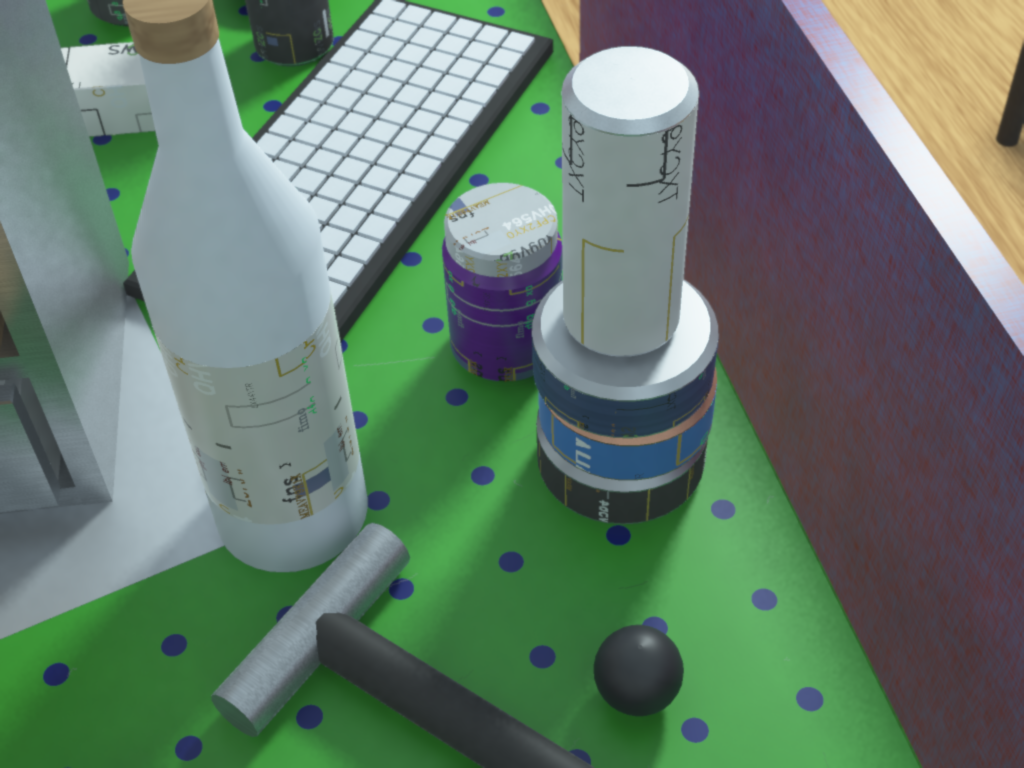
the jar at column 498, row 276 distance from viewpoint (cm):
72.3
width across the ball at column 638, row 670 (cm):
3.9
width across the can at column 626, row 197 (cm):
5.2
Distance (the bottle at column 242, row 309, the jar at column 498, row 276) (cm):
18.0
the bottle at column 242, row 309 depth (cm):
57.4
